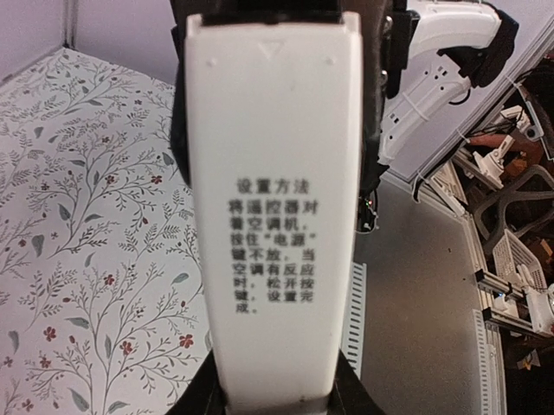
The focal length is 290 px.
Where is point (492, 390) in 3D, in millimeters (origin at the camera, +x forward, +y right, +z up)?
(427, 473, -406)

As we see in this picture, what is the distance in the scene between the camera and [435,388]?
392mm

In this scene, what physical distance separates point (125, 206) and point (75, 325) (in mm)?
185

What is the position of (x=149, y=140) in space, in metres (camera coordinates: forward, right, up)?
(0.482, -0.221, 0.110)

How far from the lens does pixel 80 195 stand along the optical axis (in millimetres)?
368

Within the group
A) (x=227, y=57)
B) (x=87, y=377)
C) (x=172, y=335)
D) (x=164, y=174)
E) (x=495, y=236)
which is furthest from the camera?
(x=495, y=236)

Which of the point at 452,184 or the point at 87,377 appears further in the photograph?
the point at 452,184

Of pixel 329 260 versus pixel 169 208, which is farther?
pixel 169 208

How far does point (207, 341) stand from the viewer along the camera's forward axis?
329 millimetres

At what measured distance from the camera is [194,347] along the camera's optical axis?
317 mm

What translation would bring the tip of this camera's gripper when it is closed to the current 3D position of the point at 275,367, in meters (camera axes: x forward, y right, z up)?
(-0.033, 0.000, 0.015)

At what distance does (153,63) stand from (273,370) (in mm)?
747

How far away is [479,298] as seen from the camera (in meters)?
0.582

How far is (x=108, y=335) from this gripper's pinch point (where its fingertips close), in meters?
0.289

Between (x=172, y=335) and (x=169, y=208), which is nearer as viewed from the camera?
(x=172, y=335)

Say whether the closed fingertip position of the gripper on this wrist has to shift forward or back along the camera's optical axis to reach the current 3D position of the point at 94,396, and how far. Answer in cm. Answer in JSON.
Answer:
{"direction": "forward", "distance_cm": 14.1}

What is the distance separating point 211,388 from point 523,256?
4.744ft

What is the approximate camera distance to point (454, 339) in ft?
1.559

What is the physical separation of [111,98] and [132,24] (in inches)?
8.71

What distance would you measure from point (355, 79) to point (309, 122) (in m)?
0.010

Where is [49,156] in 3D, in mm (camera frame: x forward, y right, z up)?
(380, -365, 76)

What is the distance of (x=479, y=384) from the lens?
1.400 feet

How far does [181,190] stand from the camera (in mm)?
449

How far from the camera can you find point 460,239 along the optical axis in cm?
68.9

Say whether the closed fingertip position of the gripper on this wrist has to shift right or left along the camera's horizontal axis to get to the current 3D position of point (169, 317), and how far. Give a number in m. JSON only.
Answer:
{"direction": "left", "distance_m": 0.129}

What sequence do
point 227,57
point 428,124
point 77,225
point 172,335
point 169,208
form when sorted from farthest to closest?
point 428,124, point 169,208, point 77,225, point 172,335, point 227,57

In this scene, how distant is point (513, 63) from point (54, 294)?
90.5 cm
